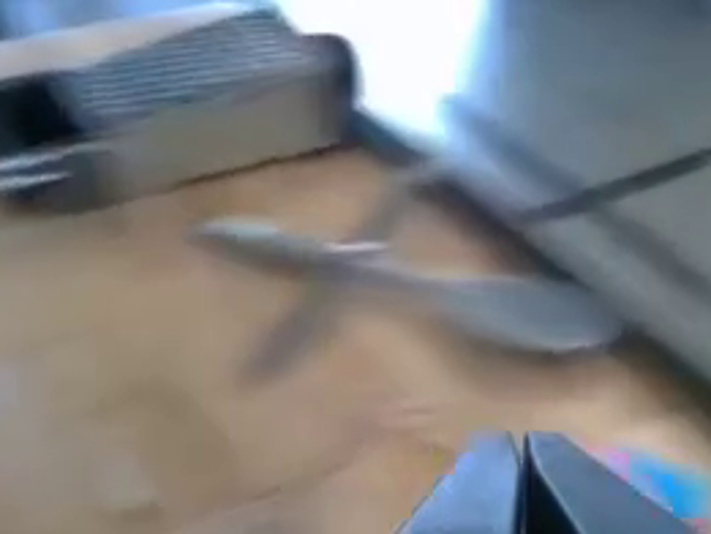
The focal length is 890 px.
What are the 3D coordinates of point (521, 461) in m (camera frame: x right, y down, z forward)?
(0.018, 0.021, 0.095)

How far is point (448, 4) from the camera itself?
321.5cm

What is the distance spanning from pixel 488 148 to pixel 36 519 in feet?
6.872

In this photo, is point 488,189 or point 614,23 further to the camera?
point 614,23

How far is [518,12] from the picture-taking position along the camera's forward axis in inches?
125.61

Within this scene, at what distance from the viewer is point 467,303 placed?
0.515 m

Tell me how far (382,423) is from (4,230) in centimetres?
29.4

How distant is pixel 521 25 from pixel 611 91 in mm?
520

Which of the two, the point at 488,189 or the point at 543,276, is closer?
the point at 543,276

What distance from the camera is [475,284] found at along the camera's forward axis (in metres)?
0.527

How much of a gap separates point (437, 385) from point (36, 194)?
30.9cm

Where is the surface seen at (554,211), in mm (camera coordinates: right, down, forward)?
(491, -137, 2162)

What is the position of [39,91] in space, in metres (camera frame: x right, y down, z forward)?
(-0.220, -0.123, 0.663)

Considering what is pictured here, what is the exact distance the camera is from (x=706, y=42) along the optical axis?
3.006 metres

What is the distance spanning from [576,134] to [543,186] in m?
0.307

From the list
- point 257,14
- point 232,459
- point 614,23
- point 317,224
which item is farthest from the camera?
point 614,23

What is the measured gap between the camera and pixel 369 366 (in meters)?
0.495

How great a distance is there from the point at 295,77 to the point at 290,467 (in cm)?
30.3

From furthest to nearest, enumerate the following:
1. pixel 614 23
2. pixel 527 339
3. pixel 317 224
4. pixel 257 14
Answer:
1. pixel 614 23
2. pixel 257 14
3. pixel 317 224
4. pixel 527 339

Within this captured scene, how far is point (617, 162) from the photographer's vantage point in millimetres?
2349

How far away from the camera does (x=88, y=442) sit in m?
0.452

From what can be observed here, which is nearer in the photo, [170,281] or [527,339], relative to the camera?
[527,339]

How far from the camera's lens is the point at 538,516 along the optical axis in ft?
0.291
